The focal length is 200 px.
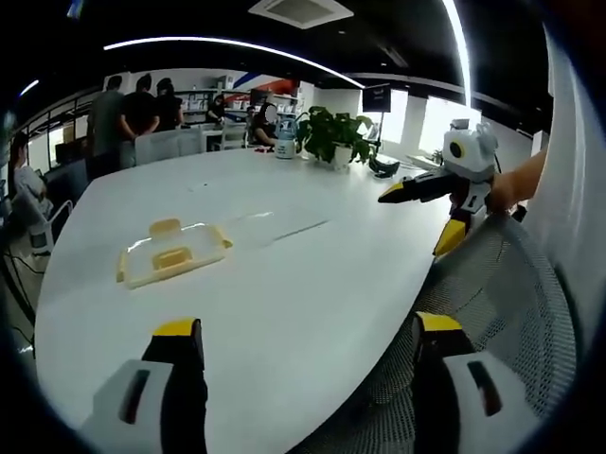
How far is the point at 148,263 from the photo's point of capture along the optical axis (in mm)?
237

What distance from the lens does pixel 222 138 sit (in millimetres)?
2624

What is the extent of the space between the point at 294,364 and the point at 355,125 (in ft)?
2.878

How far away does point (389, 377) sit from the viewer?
0.150 m

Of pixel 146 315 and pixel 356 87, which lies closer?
pixel 146 315

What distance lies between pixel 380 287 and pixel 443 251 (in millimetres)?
121

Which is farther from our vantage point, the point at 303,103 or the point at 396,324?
the point at 303,103

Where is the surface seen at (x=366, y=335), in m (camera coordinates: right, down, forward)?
(0.069, 0.125, 0.200)

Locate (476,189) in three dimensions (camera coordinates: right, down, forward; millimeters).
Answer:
(224, -50, 191)

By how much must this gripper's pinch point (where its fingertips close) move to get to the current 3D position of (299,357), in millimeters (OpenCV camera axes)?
(-5, 81, 46)

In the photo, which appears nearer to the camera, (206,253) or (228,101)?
(206,253)

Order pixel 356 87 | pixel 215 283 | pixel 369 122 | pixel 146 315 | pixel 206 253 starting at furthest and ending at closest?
pixel 356 87 > pixel 369 122 > pixel 206 253 > pixel 215 283 > pixel 146 315

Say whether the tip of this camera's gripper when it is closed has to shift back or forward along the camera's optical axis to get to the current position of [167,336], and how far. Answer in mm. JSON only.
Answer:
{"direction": "back", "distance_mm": 57}

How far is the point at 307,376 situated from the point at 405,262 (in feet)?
0.871

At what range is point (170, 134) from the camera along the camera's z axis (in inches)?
35.04

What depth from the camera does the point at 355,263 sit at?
31.6 centimetres

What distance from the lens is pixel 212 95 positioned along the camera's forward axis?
145.27 inches

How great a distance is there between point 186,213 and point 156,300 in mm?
243

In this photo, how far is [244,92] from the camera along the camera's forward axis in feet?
13.610

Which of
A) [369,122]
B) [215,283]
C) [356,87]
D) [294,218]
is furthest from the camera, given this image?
[356,87]

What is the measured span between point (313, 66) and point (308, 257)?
19.831 feet

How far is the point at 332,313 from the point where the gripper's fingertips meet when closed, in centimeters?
12.0

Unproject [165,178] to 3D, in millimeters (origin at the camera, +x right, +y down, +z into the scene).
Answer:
(-524, -181, 590)

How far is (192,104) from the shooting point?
3.495 metres

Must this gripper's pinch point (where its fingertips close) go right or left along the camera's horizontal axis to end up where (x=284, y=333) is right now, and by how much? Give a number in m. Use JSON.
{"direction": "left", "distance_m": 0.022}

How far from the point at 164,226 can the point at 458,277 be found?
1.770 feet

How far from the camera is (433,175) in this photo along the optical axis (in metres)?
0.255
